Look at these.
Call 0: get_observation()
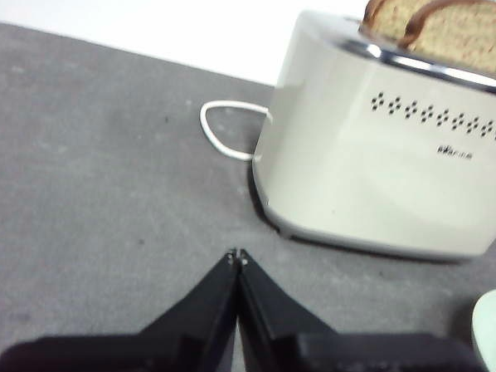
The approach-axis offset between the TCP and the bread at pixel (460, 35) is 19.0 cm.
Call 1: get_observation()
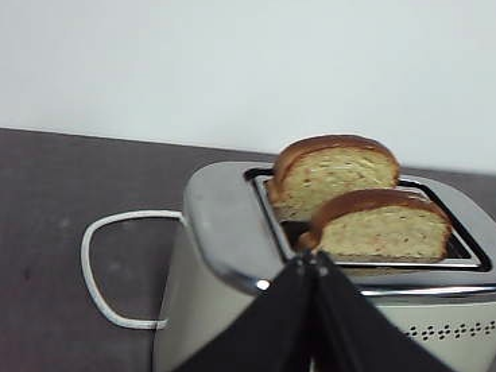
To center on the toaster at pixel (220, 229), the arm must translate left.
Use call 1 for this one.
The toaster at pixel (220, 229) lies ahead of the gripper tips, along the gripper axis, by 23.7 cm.
